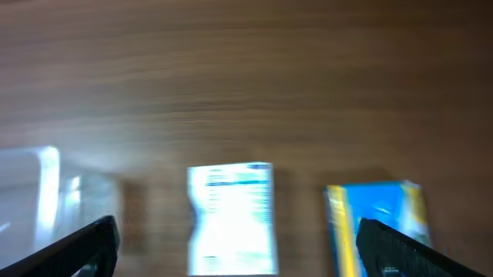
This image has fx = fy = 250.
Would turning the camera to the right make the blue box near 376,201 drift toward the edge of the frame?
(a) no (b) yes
a
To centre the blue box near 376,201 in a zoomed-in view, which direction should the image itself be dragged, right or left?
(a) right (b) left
b
